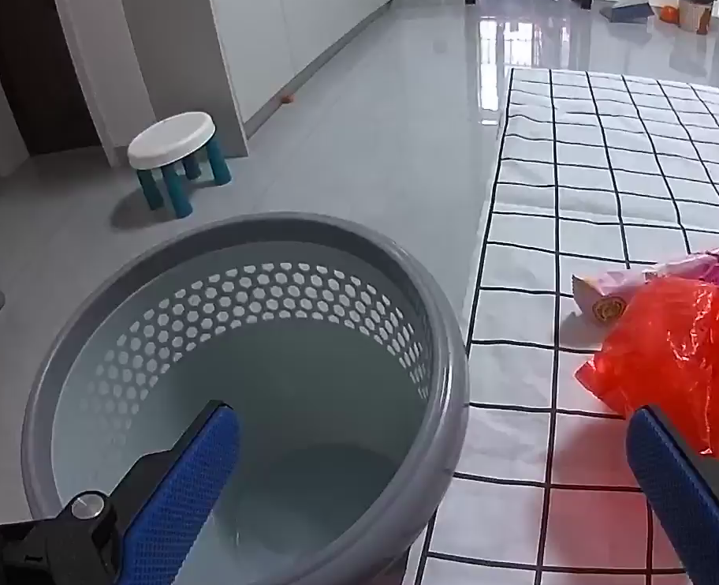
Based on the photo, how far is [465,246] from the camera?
1.015 metres

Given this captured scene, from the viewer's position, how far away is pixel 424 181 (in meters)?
1.216

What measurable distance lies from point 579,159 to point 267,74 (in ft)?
4.666

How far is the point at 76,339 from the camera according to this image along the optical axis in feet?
0.959

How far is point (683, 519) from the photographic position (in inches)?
2.71

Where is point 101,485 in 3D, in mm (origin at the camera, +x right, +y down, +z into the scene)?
(-178, 129, 273)

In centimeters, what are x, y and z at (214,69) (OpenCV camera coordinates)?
(-45.0, -64.2, 127.9)

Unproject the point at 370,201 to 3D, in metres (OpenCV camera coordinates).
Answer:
(0.026, -0.223, 1.181)

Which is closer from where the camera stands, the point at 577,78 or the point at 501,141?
the point at 501,141

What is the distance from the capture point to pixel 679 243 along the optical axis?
27.7cm

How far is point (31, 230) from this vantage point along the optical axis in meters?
1.436

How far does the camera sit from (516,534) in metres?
0.176

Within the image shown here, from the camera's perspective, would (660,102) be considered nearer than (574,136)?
No

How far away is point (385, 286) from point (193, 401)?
0.668 feet

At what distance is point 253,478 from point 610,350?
0.351 m

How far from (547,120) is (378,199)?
0.778m

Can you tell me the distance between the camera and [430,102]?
1.569 m

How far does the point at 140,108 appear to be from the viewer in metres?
1.441

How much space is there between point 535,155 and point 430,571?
330 mm

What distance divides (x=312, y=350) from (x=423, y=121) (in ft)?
4.111

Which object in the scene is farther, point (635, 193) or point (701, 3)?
point (701, 3)

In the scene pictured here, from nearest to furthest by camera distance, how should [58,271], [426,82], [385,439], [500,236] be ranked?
[500,236], [385,439], [58,271], [426,82]

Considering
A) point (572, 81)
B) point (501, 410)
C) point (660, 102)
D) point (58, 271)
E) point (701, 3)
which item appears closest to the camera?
point (501, 410)
